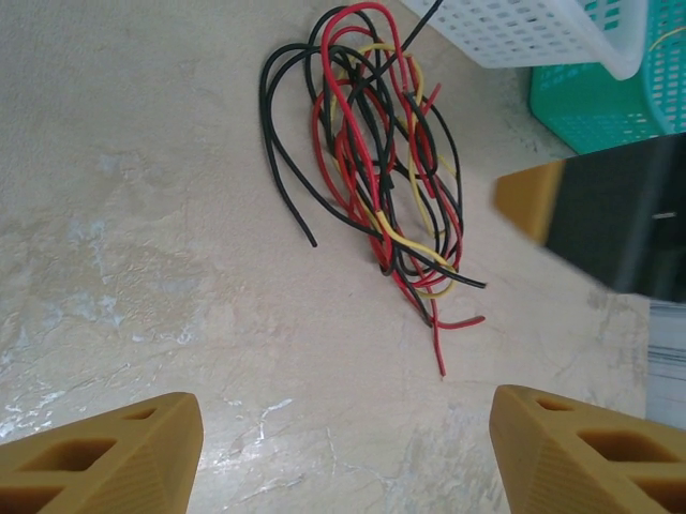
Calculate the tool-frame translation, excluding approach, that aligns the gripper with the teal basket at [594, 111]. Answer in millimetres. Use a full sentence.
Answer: The sideways and vertical offset from the gripper's axis to the teal basket at [594, 111] is 211 mm right and 27 mm up.
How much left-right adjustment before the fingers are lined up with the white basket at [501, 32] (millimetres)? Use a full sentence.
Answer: Relative to the jaws, the side-to-side position of the white basket at [501, 32] is 108 mm right.
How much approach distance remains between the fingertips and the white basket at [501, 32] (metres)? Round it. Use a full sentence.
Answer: The gripper's remaining advance to be level with the white basket at [501, 32] is 0.25 m.
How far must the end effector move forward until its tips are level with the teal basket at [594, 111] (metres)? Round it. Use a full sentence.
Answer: In the pointing direction, the distance still to close between the jaws and the teal basket at [594, 111] is 0.30 m.
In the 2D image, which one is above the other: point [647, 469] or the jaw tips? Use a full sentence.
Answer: The jaw tips appear above point [647, 469] in the 2D image.
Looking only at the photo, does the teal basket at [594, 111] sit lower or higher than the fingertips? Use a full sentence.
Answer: The teal basket at [594, 111] is higher in the photo.
